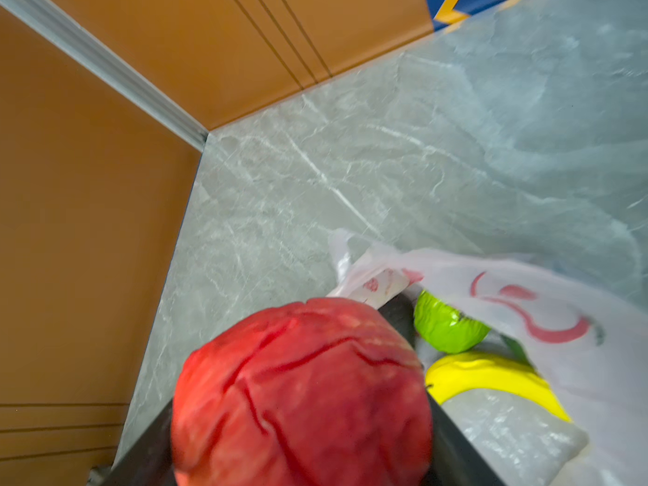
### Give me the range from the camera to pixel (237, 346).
7.7 centimeters

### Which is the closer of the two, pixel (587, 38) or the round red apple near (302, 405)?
the round red apple near (302, 405)

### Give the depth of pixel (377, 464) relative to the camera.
6.8 centimeters

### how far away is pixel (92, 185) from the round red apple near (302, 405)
73.5 centimeters

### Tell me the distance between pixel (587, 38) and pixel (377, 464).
51.3 centimeters

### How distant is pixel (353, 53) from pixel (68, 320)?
71.9 centimeters

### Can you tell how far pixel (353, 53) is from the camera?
58.9 centimeters

